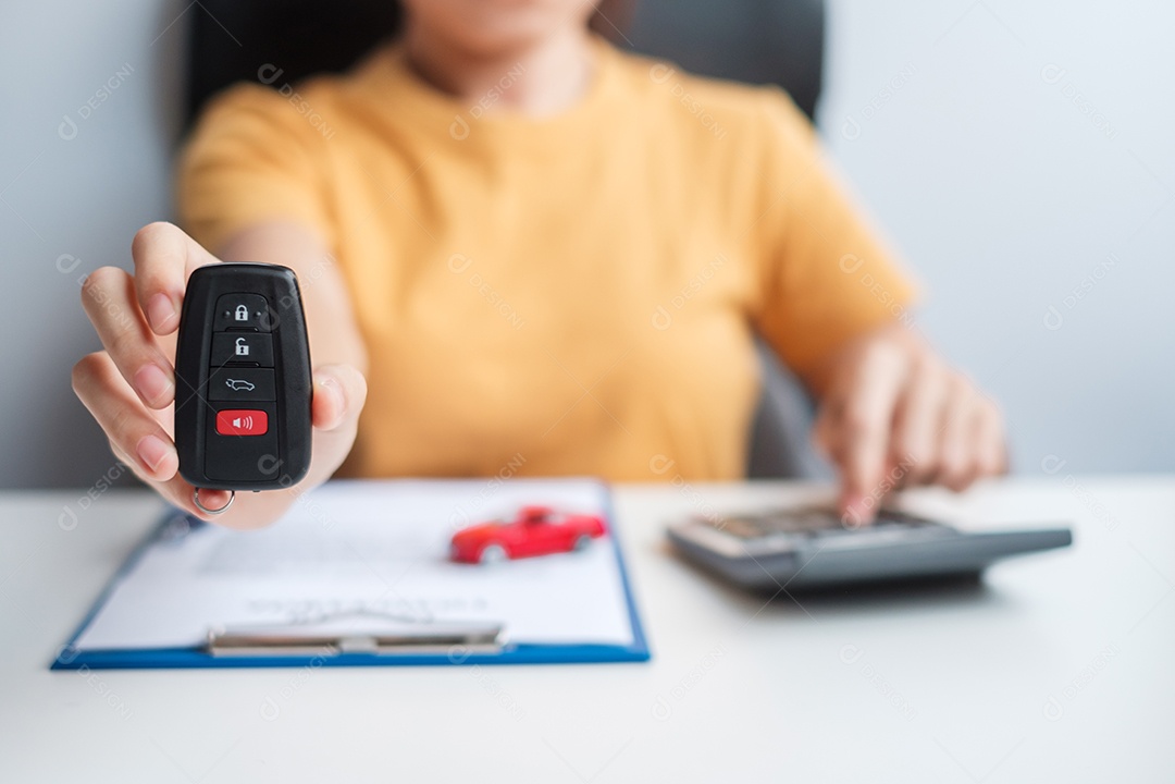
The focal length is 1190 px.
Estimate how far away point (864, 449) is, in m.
0.604
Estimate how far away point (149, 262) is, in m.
0.403
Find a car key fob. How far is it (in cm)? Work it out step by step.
Position in the image: (244, 380)
Edges: (226, 506), (244, 265)
Size in the image = sqrt((244 - 226)**2 + (506 - 265)**2) = 242 px
Real size ~ 8.1 cm
Distance = focal length * real size / size in the image = 1190 * 8.1 / 242 = 39.8 cm
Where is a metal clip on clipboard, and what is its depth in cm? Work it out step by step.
Position in the image: (355, 636)
Edges: (207, 638), (503, 634)
Size in the image = sqrt((503 - 207)**2 + (638 - 634)**2) = 296 px
Real size ~ 11.0 cm
Distance = focal length * real size / size in the image = 1190 * 11.0 / 296 = 44.2 cm
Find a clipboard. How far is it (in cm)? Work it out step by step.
Position in the image: (361, 621)
Edges: (93, 607), (625, 574)
Size in the image = sqrt((625 - 93)**2 + (607 - 574)**2) = 533 px
Real size ~ 21.2 cm
Distance = focal length * real size / size in the image = 1190 * 21.2 / 533 = 47.3 cm
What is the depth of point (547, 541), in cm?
52.7
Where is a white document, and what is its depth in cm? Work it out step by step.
Position in the image: (370, 568)
Edges: (107, 597), (615, 555)
Size in the image = sqrt((615 - 107)**2 + (597 - 555)**2) = 510 px
Real size ~ 21.3 cm
Distance = focal length * real size / size in the image = 1190 * 21.3 / 510 = 49.7 cm
